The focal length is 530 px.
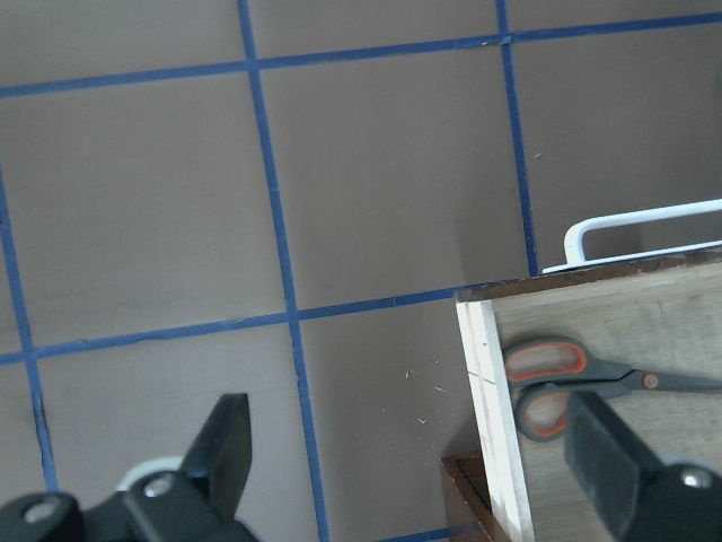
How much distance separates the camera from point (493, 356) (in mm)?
349

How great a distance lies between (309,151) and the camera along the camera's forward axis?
49.3 cm

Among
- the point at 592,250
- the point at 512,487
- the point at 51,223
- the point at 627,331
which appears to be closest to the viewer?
the point at 512,487

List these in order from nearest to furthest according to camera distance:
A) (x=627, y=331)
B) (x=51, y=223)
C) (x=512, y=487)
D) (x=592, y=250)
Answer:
(x=512, y=487)
(x=627, y=331)
(x=51, y=223)
(x=592, y=250)

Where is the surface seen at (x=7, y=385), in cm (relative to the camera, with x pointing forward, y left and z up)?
(47.3, 32.7, -10.5)

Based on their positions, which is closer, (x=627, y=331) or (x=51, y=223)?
(x=627, y=331)

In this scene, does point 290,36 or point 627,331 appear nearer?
point 627,331

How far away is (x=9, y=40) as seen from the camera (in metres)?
0.464

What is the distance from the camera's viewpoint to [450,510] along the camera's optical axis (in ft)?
1.614

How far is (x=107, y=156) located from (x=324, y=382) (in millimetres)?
286

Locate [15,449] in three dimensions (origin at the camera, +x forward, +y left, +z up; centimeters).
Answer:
(47.6, 32.2, -16.4)

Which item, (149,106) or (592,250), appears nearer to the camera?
(149,106)

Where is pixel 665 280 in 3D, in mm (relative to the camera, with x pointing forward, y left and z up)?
(374, -210, -8)

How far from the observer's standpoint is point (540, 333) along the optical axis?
406mm

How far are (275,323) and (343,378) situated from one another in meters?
0.083

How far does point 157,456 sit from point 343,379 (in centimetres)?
18.6

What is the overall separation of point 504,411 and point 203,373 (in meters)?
0.283

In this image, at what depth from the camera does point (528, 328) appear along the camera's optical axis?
0.404 m

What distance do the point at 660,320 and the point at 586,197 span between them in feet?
0.507

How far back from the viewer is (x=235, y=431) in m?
0.124

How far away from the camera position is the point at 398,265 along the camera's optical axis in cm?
50.5

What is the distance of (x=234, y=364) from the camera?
0.493 meters

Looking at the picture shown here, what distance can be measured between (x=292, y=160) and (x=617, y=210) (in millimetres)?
323
